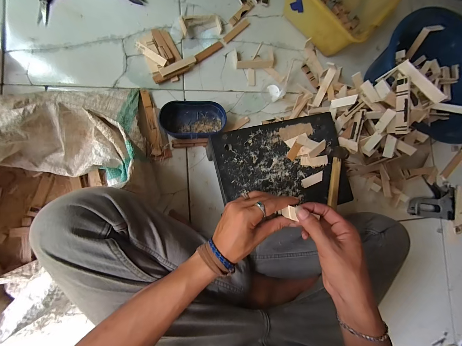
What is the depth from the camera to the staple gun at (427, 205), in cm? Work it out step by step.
Edge pixels: (408, 203), (455, 203)
Actual size parallel to the image plane ≈ 14.8 cm
Apparent size = 455 − 408 = 47 px
Focal length ≈ 200 px
Distance from the camera = focal length × actual size ÷ apparent size = 200 × 14.8 ÷ 47 = 63.0 cm
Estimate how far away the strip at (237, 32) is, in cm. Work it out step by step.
Edge pixels: (223, 41), (248, 20)
Actual size parallel to the image plane ≈ 9.3 cm
Apparent size = √((248 − 223)² + (41 − 20)²) = 33 px
Distance from the camera = focal length × actual size ÷ apparent size = 200 × 9.3 ÷ 33 = 56.4 cm
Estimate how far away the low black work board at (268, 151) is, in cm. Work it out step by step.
Edge pixels: (208, 159), (342, 160)
Actual size parallel to the image plane ≈ 28.0 cm
Apparent size = √((342 − 208)² + (160 − 159)²) = 134 px
Distance from the camera = focal length × actual size ÷ apparent size = 200 × 28.0 ÷ 134 = 41.8 cm
